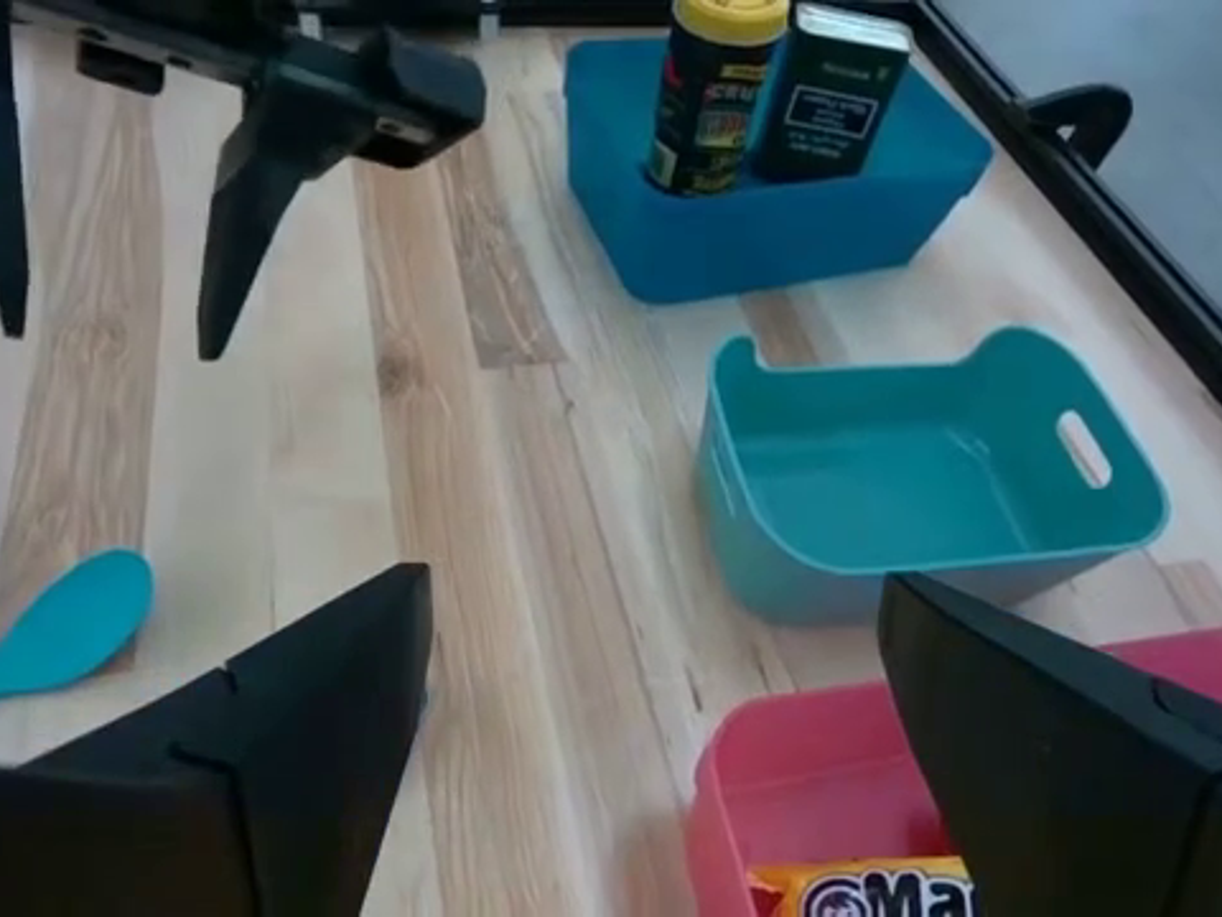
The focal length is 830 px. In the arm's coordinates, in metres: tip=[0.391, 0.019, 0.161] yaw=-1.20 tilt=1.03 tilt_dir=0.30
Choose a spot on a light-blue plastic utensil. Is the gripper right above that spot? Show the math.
Light-blue plastic utensil: pixel (82, 620)
Spot straight below the gripper: (552, 879)
Error right in the picture ≈ -0.154 m
Error up in the picture ≈ 0.068 m
Picture right, in the arm's axes = (cos(yaw), sin(yaw)) = (cos(-1.20), sin(-1.20)) = (0.362, -0.932)
Picture up, in the arm's axes = (-sin(yaw), cos(yaw)) = (0.932, 0.362)
Move = error right × picture right + error up × picture up = -0.154 × (0.362, -0.932) + 0.068 × (0.932, 0.362) = (0.008, 0.168) m
New position = tip + move = (0.391, 0.019) + (0.008, 0.168) = (0.399, 0.187) m
Length of the move = √(0.008² + 0.168²) = 0.168 m
Lined up (within 0.02 m)? 0.168 ≥ 0.02, so no
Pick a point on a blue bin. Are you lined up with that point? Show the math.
Blue bin: pixel (762, 238)
Spot straight below the gripper: (552, 879)
Error right in the picture ≈ 0.085 m
Error up in the picture ≈ 0.261 m
Picture right, in the arm's axes = (cos(yaw), sin(yaw)) = (cos(-1.20), sin(-1.20)) = (0.362, -0.932)
Picture up, in the arm's axes = (-sin(yaw), cos(yaw)) = (0.932, 0.362)
Move = error right × picture right + error up × picture up = 0.085 × (0.362, -0.932) + 0.261 × (0.932, 0.362) = (0.274, 0.015) m
New position = tip + move = (0.391, 0.019) + (0.274, 0.015) = (0.665, 0.034) m
Length of the move = √(0.274² + 0.015²) = 0.274 m
Lined up (within 0.02 m)? 0.274 ≥ 0.02, so no
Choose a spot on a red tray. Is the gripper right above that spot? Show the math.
Red tray: pixel (813, 790)
Spot straight below the gripper: (552, 879)
Error right in the picture ≈ 0.084 m
Error up in the picture ≈ 0.028 m
Picture right, in the arm's axes = (cos(yaw), sin(yaw)) = (cos(-1.20), sin(-1.20)) = (0.362, -0.932)
Picture up, in the arm's axes = (-sin(yaw), cos(yaw)) = (0.932, 0.362)
Move = error right × picture right + error up × picture up = 0.084 × (0.362, -0.932) + 0.028 × (0.932, 0.362) = (0.057, -0.068) m
New position = tip + move = (0.391, 0.019) + (0.057, -0.068) = (0.448, -0.049) m
Length of the move = √(0.057² + (-0.068)²) = 0.089 m
Lined up (within 0.02 m)? 0.089 ≥ 0.02, so no
